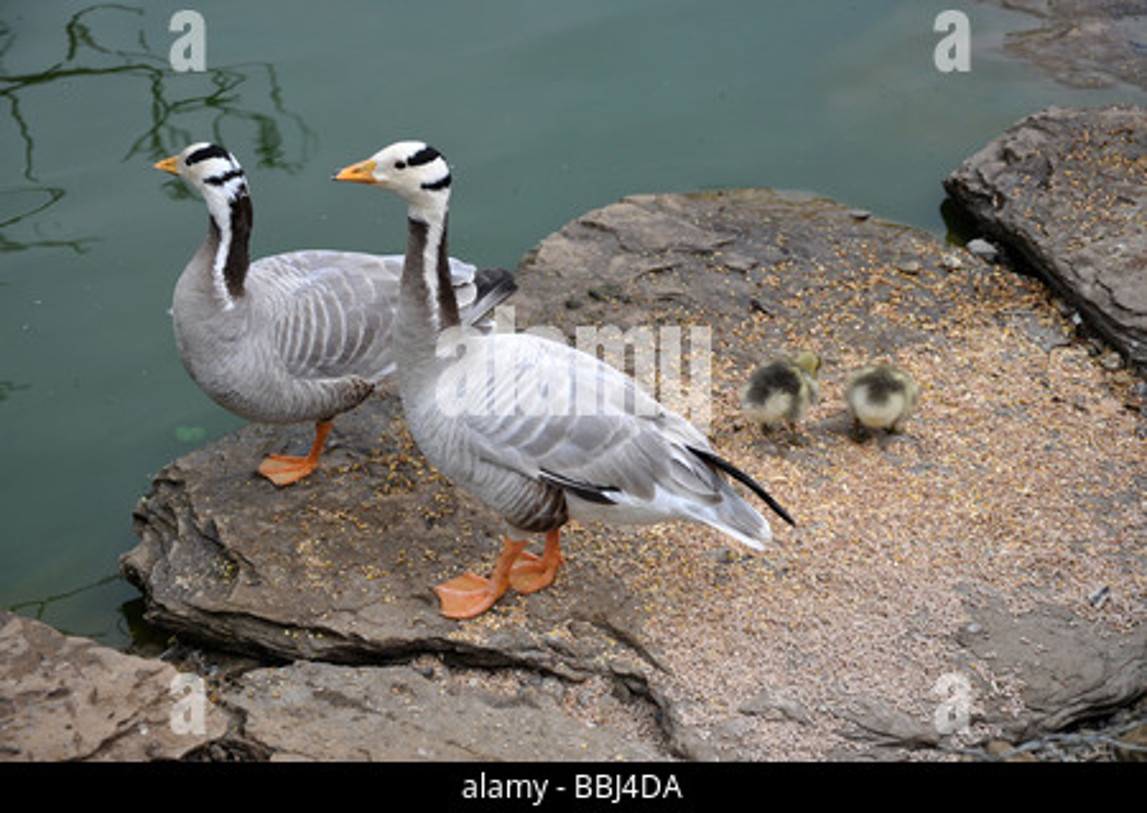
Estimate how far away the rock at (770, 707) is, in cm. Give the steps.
Endpoints: (738, 706), (811, 717)
Actual size ≈ 23.7 cm
Size in pixels = √((811 - 738)² + (717 - 706)²) = 74 px
Focal length ≈ 1190 px
Depth = focal length · actual size / size in pixels = 1190 · 23.7 / 74 = 381.1 cm
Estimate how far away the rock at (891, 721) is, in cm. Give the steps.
Endpoints: (842, 716), (941, 738)
Actual size ≈ 32.3 cm
Size in pixels = √((941 - 842)² + (738 - 716)²) = 101 px
Depth = focal length · actual size / size in pixels = 1190 · 32.3 / 101 = 380.6 cm
